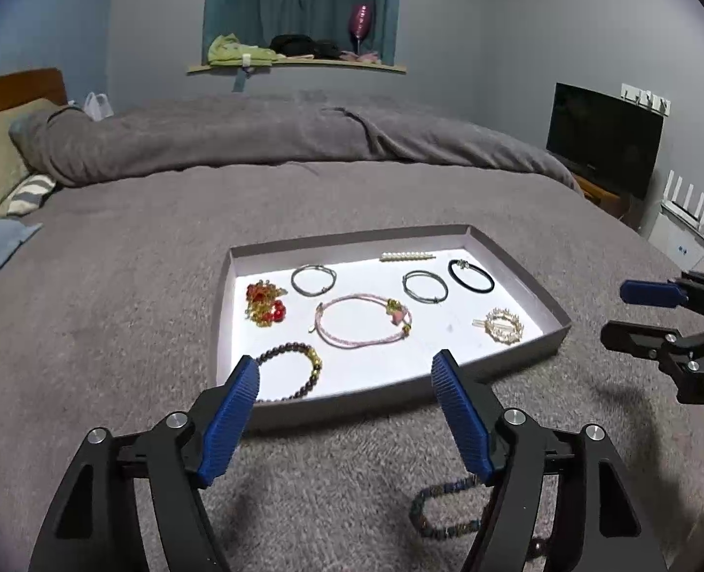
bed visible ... 1
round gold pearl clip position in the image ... [504, 326]
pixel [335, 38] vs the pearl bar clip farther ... pixel [335, 38]
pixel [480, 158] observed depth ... 74.1 centimetres
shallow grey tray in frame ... 1
